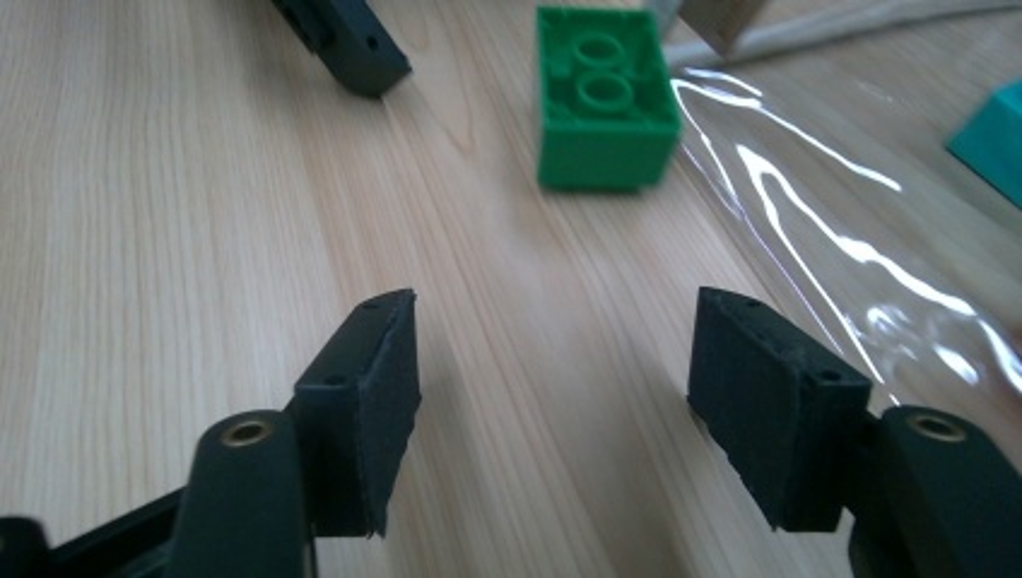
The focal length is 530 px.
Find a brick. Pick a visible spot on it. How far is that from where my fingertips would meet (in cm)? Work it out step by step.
Where the fingertips would meet: at (551, 320), depth ≈ 11.2 cm
Brick: at (606, 102), depth ≈ 12.7 cm
Ahead = object depth - fingertip depth = 12.7 - 11.2 = 1.5 cm
Right of the fingertips ≈ 1.4 cm
Down from the fingertips ≈ -5.2 cm
Total distance = sqrt(ahead^2 + right^2 + down^2) = sqrt(1.5^2 + 1.4^2 + (-5.2)^2) = 5.6 cm
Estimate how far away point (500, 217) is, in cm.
13.1
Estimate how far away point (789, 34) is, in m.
0.17
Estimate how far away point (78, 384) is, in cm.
10.6
